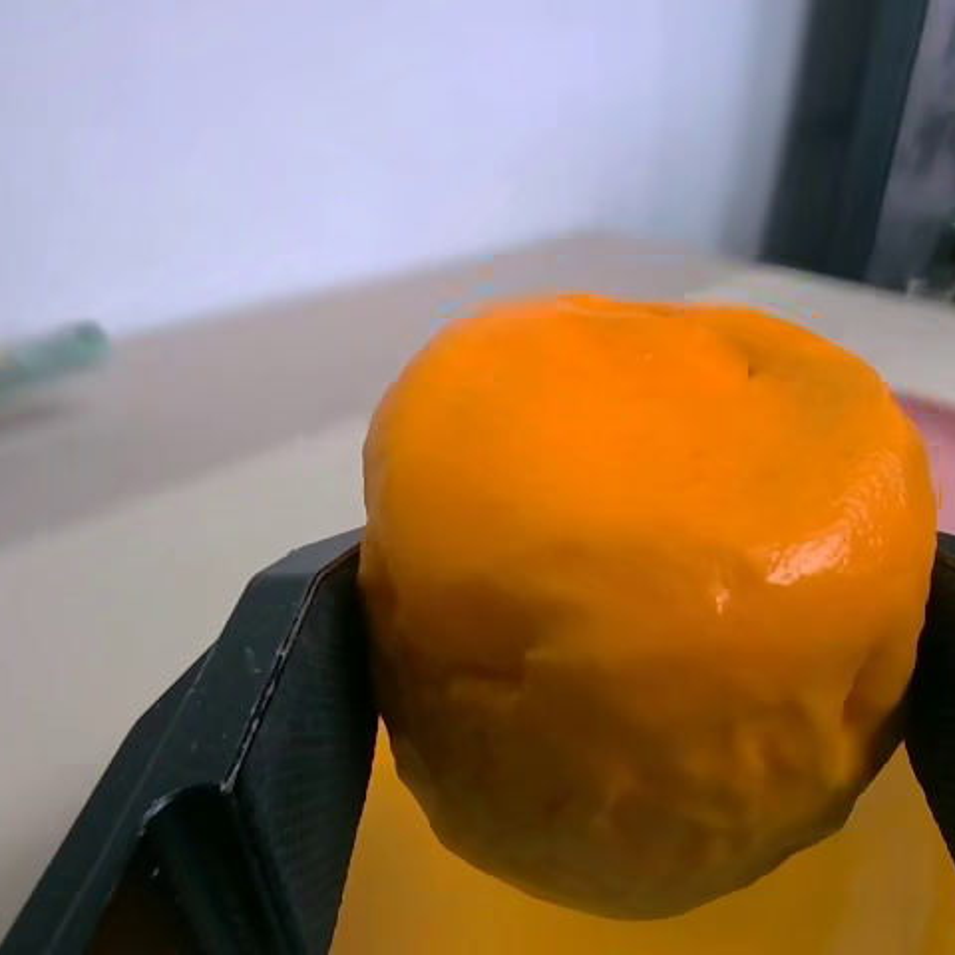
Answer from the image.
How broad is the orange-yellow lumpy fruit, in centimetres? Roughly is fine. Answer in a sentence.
Edge to edge, the orange-yellow lumpy fruit spans 5cm.
